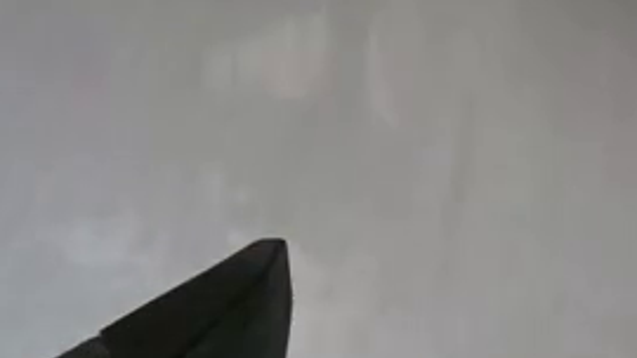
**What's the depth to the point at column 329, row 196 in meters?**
about 0.229m

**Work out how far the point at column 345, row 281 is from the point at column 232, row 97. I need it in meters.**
about 0.076m

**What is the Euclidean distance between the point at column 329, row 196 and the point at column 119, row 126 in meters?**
about 0.076m

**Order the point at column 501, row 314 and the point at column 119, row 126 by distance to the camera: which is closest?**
the point at column 501, row 314

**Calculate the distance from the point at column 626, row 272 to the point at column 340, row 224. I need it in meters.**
about 0.081m

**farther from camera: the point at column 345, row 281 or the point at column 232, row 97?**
the point at column 232, row 97

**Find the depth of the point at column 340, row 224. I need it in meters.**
about 0.224m

